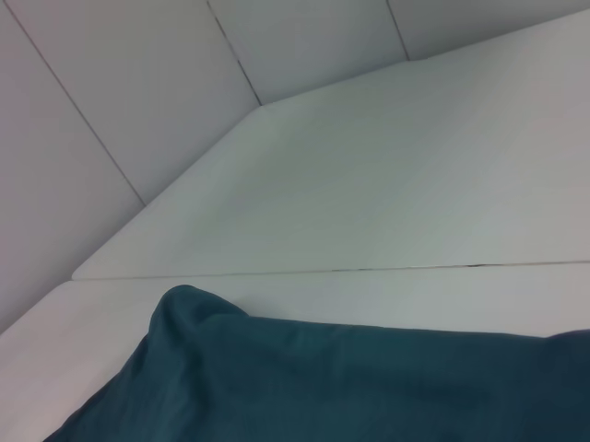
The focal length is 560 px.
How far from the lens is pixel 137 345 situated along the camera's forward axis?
1.868 feet

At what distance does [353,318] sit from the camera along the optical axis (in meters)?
0.47

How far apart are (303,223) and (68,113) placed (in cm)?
53.4

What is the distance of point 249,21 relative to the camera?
1147 millimetres

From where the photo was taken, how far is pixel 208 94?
118.2 cm

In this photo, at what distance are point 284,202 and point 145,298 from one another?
0.709 feet

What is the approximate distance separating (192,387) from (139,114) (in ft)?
2.39

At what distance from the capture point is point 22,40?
0.91 meters

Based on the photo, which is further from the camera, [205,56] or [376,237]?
[205,56]

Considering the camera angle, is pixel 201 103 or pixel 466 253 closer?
pixel 466 253

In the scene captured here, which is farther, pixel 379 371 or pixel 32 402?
pixel 32 402

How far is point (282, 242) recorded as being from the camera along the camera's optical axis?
64.8 cm

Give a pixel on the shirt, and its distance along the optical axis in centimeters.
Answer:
(350, 378), 38.1 centimeters

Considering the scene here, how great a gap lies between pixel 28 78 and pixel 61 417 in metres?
0.59

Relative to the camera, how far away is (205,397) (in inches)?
17.44

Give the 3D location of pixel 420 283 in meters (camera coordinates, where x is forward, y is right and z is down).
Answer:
(0.464, 0.100, 0.049)

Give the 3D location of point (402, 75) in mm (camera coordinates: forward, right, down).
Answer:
(952, 173, -251)

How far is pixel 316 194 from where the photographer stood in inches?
28.14
